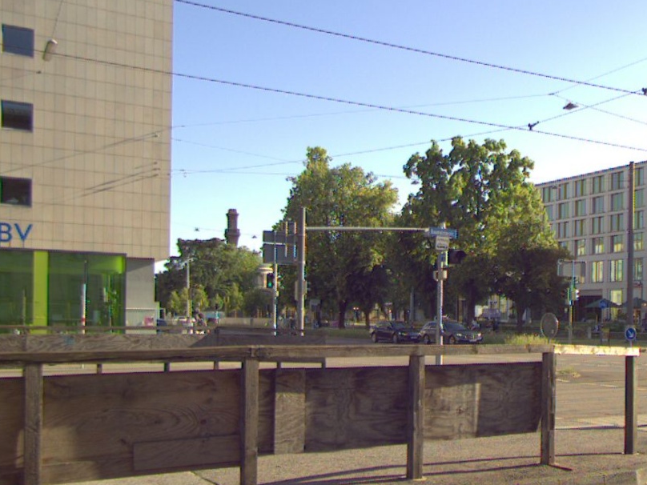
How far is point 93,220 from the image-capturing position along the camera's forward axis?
3907cm

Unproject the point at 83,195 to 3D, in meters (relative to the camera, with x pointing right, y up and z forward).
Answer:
(-11.15, 2.05, 38.99)

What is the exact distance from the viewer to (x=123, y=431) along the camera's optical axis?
547 centimetres

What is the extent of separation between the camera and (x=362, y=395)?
20.4 feet

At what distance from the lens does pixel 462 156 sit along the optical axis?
66026 mm

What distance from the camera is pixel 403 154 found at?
67038mm

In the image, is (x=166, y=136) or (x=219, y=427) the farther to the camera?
(x=166, y=136)

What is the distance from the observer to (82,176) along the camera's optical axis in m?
39.0

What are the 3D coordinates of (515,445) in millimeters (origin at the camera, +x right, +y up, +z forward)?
(1945, -1971, 7698)

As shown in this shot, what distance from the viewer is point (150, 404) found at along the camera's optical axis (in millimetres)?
5563

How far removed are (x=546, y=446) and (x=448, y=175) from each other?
58.2 meters

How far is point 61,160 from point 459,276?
33.5 m

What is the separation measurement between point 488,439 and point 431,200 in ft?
196

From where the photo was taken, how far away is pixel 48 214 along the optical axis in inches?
1508

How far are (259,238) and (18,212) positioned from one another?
11336mm

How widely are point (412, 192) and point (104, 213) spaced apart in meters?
38.0

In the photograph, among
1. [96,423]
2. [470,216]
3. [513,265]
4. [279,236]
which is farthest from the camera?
[470,216]

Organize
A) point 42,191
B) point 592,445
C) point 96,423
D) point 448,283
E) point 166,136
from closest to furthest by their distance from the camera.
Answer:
point 96,423 → point 592,445 → point 42,191 → point 166,136 → point 448,283

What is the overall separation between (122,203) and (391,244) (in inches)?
1397

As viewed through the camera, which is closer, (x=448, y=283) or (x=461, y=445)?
(x=461, y=445)

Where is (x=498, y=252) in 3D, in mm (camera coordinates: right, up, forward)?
(13100, -684, 57828)

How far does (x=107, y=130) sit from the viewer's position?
130ft

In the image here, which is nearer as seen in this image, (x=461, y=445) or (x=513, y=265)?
(x=461, y=445)
